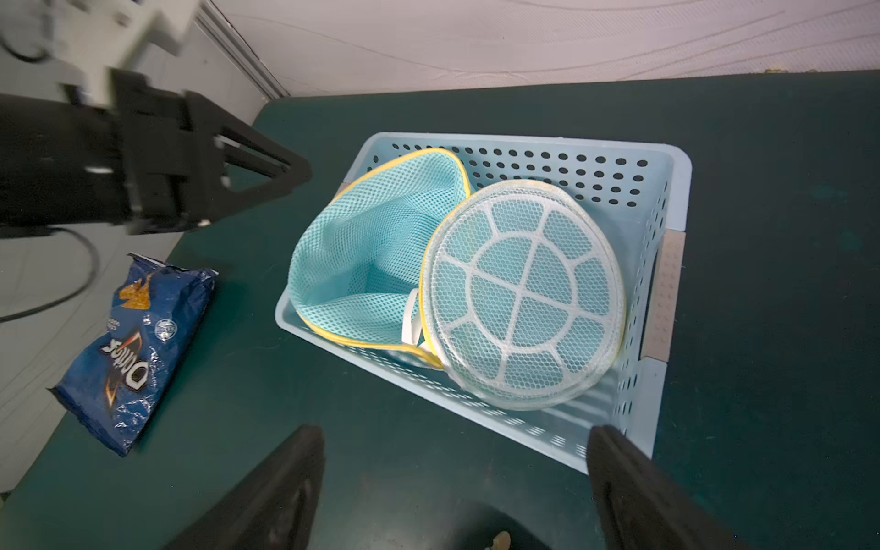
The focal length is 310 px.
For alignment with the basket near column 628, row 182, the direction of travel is right.
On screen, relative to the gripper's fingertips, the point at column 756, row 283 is higher.
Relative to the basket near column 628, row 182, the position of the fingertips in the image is lower.
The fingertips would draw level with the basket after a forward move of 21 centimeters.
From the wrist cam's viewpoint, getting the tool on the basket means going up.
